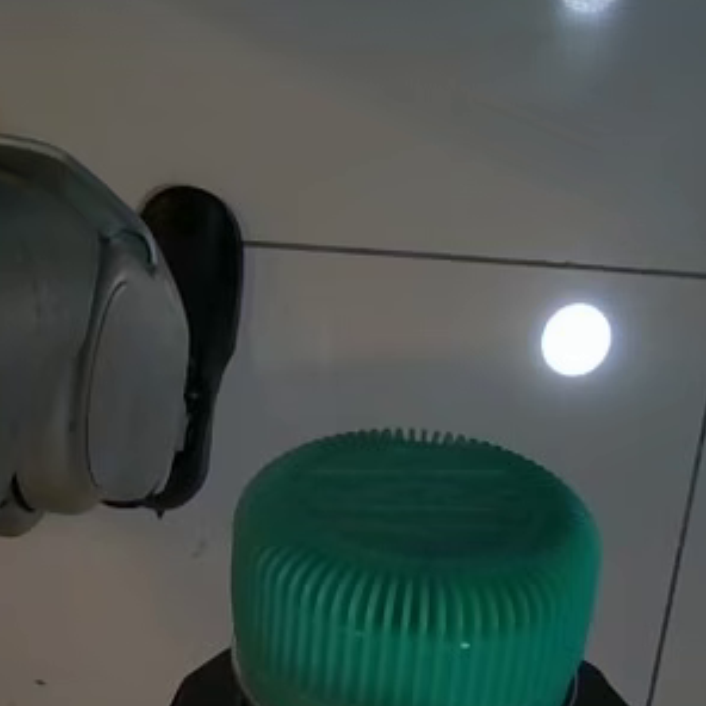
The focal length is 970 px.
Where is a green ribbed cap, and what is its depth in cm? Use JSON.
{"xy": [411, 578], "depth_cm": 6.7}
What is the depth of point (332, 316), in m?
0.593
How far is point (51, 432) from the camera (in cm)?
23.9
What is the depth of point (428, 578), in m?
0.067
